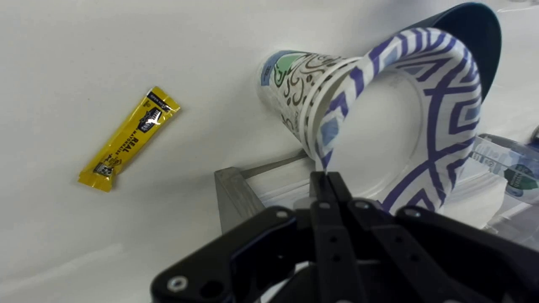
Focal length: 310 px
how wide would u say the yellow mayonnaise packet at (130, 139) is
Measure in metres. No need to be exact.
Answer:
Roughly 0.03 metres.
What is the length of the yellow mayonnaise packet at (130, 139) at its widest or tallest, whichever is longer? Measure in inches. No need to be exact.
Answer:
Roughly 4 inches.
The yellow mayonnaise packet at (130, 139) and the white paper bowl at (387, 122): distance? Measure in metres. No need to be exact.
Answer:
It comes to 0.22 metres.
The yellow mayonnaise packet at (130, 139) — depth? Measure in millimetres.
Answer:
That's 278 millimetres.
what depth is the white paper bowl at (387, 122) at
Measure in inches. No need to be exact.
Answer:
About 9 inches from the camera.
